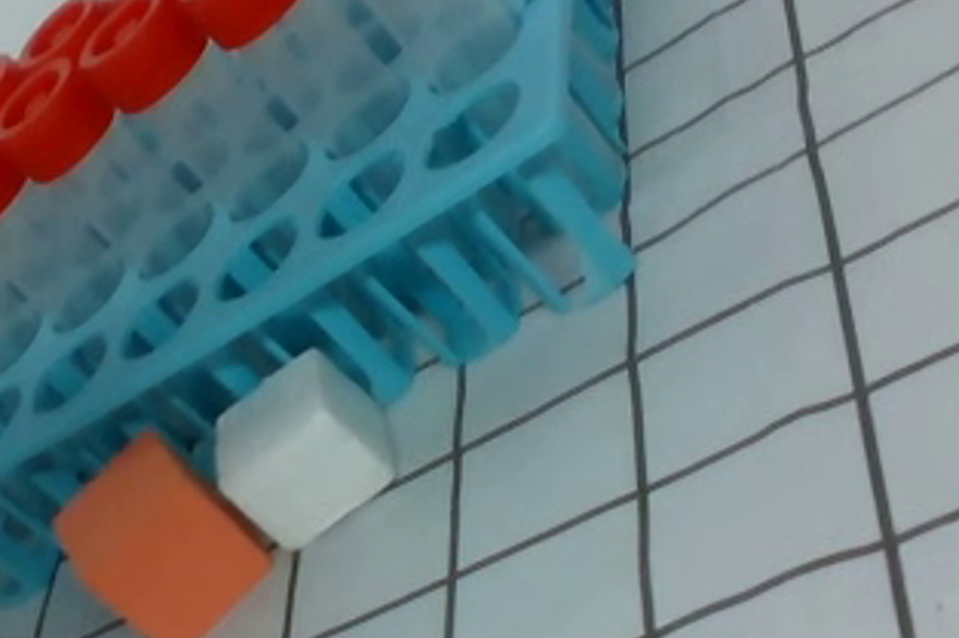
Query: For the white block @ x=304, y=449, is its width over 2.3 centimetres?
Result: yep
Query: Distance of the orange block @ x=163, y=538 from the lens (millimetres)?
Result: The orange block @ x=163, y=538 lies at roughly 432 millimetres from the camera.
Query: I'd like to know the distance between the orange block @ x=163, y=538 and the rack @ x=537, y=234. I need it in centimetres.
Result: In the real scene, the orange block @ x=163, y=538 and the rack @ x=537, y=234 are separated by 11.5 centimetres, point to point.
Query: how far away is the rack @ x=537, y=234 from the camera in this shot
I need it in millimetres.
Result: The rack @ x=537, y=234 appears at a camera distance of 441 millimetres.
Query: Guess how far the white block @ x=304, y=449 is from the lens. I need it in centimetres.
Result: The distance between the lens and the white block @ x=304, y=449 is 42.5 centimetres.
